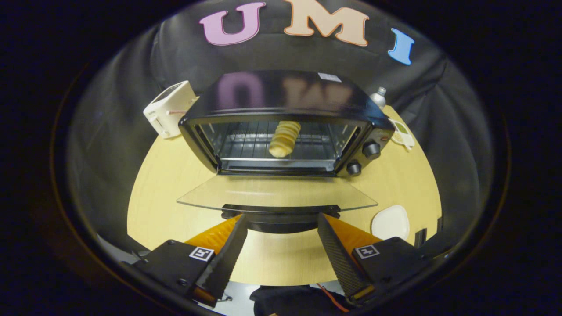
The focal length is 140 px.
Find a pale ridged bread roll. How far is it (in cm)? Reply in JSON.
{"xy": [284, 138], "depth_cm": 27.1}
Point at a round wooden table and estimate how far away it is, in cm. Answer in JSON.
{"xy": [175, 176], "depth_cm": 31.5}
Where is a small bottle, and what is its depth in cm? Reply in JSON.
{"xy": [378, 97], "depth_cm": 34.3}
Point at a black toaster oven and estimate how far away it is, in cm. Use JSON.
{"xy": [281, 101], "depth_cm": 18.7}
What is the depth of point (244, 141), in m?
0.334
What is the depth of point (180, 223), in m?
0.238
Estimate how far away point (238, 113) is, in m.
0.169
